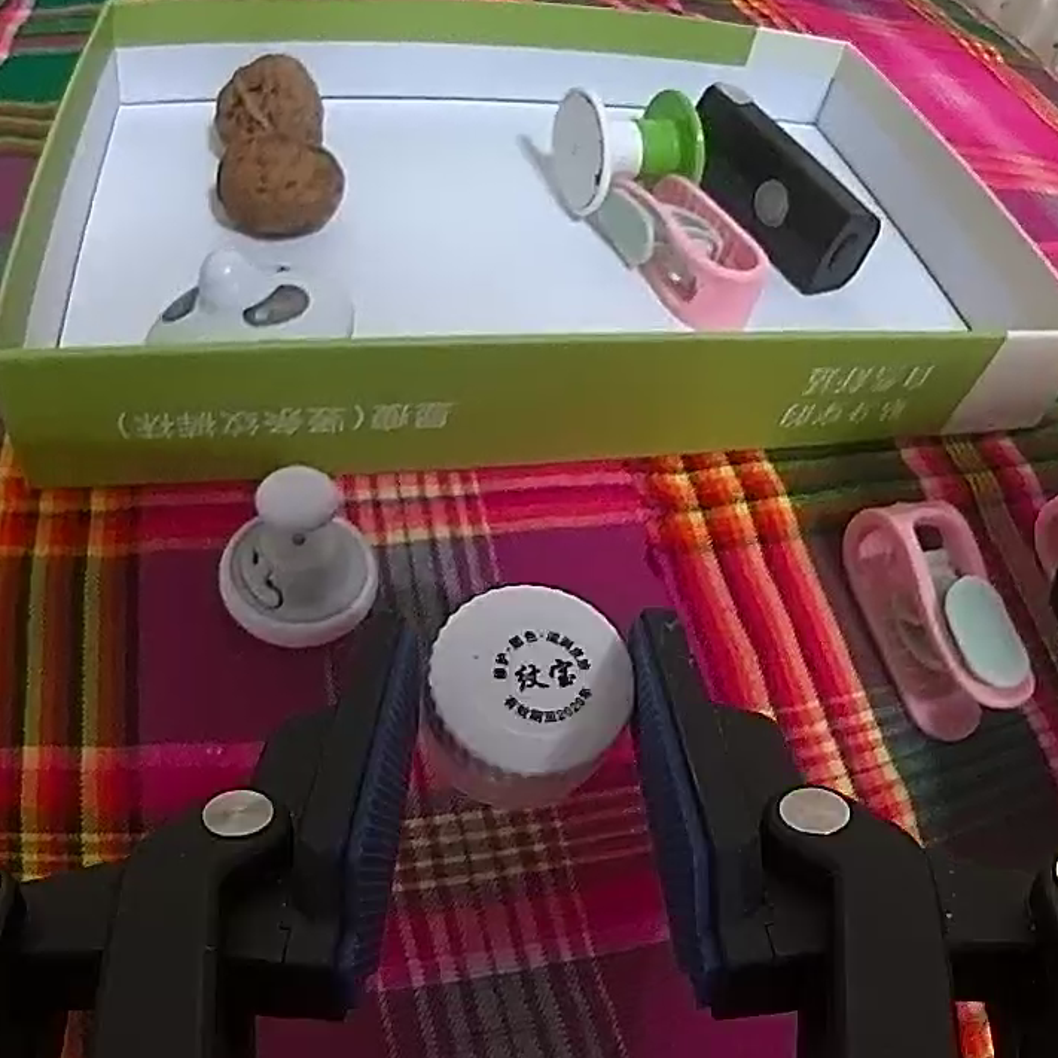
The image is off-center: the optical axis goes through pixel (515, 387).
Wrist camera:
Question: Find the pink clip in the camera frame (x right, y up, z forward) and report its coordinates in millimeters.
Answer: 42, 35, 208

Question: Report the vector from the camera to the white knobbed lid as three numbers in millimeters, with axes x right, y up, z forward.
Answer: -34, -26, 139

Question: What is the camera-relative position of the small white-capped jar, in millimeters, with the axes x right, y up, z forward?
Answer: 1, -37, 106

